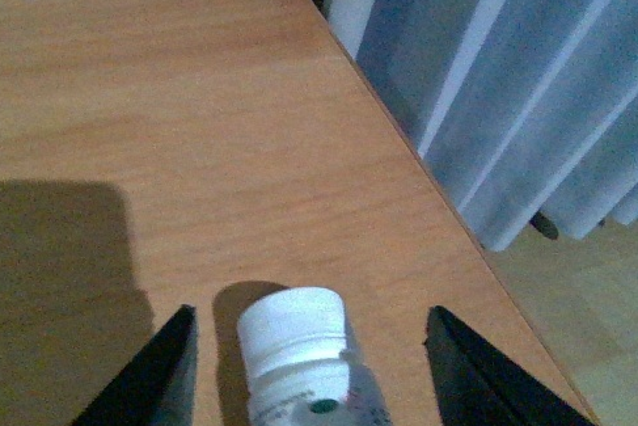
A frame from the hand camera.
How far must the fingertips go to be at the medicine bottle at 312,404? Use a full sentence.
The separation between the fingertips and the medicine bottle at 312,404 measures 17mm.
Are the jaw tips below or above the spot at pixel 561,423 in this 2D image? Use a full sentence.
In the 2D image, the jaw tips are above the spot at pixel 561,423.
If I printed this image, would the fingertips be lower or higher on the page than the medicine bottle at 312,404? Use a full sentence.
In the image, the fingertips appear higher than the medicine bottle at 312,404.
